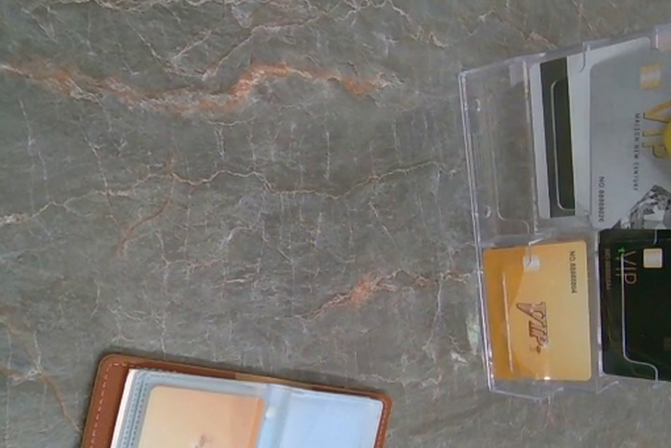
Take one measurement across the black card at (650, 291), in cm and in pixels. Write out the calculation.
Physical size ≈ 8.9 cm
Edges: (650, 229), (650, 377)
Size in the image = 377 - 229 = 148 px
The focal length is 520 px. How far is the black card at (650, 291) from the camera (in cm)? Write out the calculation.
Distance from the camera = focal length × physical size / size in the image = 520 × 8.9 / 148 = 31.3 cm
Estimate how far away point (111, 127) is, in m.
0.187
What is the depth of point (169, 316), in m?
0.207
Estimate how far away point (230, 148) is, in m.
0.215
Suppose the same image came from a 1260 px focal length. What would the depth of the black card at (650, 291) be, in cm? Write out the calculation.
Distance from the camera = focal length × physical size / size in the image = 1260 × 8.9 / 148 = 75.8 cm
